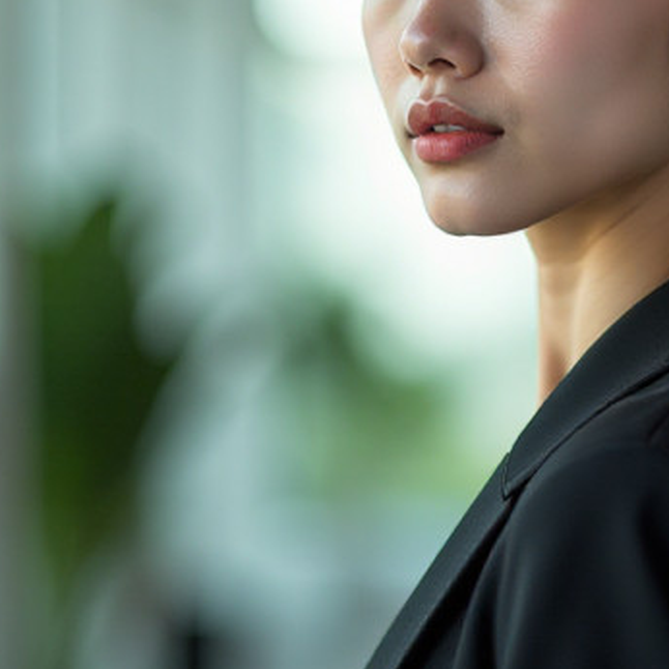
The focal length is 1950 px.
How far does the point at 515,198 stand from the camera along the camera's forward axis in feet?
3.31

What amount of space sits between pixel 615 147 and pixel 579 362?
0.12 metres

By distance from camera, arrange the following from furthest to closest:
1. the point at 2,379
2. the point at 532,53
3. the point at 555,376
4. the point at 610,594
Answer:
the point at 2,379, the point at 555,376, the point at 532,53, the point at 610,594

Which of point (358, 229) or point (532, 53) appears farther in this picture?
point (358, 229)

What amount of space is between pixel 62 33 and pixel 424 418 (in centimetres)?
387

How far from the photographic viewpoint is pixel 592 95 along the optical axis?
993 mm

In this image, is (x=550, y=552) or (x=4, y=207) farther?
(x=4, y=207)

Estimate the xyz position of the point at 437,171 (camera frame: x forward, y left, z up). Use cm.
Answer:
(102, -5, 9)

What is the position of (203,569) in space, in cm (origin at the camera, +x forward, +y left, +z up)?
(881, 58, -105)

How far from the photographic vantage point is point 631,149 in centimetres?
101

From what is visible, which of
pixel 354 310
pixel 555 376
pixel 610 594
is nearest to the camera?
pixel 610 594

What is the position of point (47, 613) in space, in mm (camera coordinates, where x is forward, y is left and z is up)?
(4849, 696, -680)

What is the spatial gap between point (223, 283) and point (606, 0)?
8.47 meters

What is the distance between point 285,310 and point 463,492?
5.07 feet

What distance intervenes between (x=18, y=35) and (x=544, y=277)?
3650 mm

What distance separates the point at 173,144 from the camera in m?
8.48

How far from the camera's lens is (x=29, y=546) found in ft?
15.9

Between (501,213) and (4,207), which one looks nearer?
(501,213)

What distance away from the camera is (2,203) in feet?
14.3

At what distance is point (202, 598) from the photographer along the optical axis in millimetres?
7373

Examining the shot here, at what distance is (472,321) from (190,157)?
2.03 meters

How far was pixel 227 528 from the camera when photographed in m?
9.48

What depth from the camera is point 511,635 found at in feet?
2.74
